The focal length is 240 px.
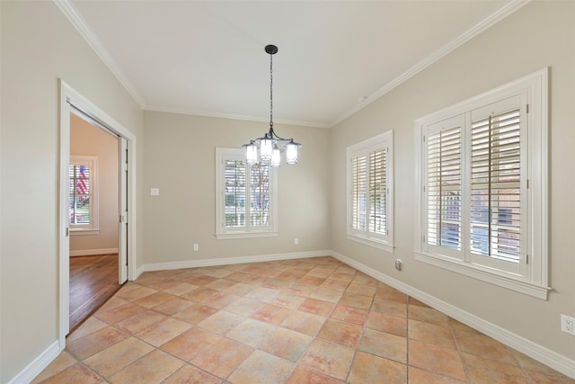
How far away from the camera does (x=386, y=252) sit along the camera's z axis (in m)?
3.64

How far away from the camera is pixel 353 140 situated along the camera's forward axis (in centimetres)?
453

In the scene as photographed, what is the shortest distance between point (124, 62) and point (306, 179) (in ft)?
11.6

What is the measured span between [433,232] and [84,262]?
6.21 metres

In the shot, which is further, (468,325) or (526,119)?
(468,325)

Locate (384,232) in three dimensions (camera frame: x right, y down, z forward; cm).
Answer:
(148, 61, 369)

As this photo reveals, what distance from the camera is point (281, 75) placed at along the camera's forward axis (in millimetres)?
3180

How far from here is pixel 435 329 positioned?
238 cm

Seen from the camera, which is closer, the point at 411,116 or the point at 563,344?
the point at 563,344

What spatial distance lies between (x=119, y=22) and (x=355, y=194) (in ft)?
12.9

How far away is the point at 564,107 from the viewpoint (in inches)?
70.7

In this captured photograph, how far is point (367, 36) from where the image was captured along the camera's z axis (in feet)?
8.04

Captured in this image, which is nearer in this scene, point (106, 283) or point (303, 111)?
point (106, 283)

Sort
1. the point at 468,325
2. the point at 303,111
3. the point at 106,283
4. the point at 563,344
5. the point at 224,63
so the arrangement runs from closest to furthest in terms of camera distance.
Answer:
the point at 563,344
the point at 468,325
the point at 224,63
the point at 106,283
the point at 303,111

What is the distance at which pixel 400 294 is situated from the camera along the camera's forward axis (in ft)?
10.6

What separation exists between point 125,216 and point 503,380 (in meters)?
4.56

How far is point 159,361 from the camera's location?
194 cm

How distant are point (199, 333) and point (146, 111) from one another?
375 centimetres

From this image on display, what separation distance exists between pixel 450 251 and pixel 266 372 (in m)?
2.21

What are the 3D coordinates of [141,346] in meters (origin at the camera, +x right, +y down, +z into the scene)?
(-1.28, 1.36, 2.13)

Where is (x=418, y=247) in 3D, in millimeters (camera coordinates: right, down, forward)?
(1644, 701, 3055)

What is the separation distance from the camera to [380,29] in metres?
2.35

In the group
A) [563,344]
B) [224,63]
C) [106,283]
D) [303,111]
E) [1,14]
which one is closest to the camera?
[1,14]
